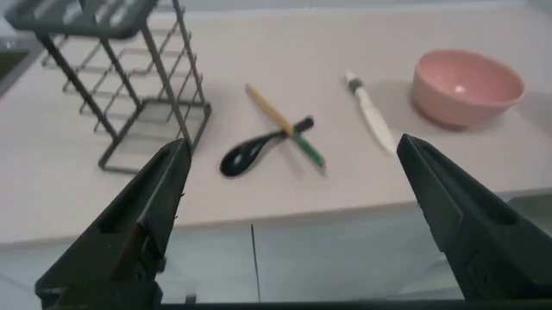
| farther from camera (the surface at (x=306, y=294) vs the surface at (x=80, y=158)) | surface at (x=306, y=294) |
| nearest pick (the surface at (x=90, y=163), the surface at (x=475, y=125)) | surface at (x=90, y=163) |
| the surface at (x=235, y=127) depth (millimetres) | 450 |
